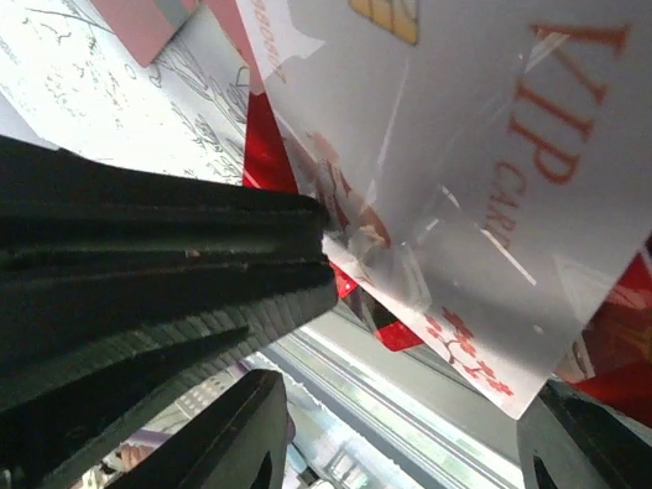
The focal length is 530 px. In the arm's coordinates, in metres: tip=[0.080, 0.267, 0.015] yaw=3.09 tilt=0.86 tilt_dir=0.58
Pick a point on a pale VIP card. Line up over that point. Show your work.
Pale VIP card: at (514, 55)
Spot straight below the gripper: (442, 360)
Error right in the image ~ 0.007 m
Error up in the image ~ 0.072 m
Image right, in the arm's axes = (cos(yaw), sin(yaw)) = (cos(3.09), sin(3.09)) = (-0.999, 0.052)
Image up, in the arm's axes = (-sin(yaw), cos(yaw)) = (-0.052, -0.999)
Move = error right * image right + error up * image up = 0.007 * (-0.999, 0.052) + 0.072 * (-0.052, -0.999) = (-0.011, -0.072) m
New position = tip + move = (0.080, 0.267) + (-0.011, -0.072) = (0.069, 0.195) m
Length of the move = sqrt((-0.011)**2 + (-0.072)**2) = 0.073 m
Already lined up (within 0.02 m)? 0.073 >= 0.02, so no
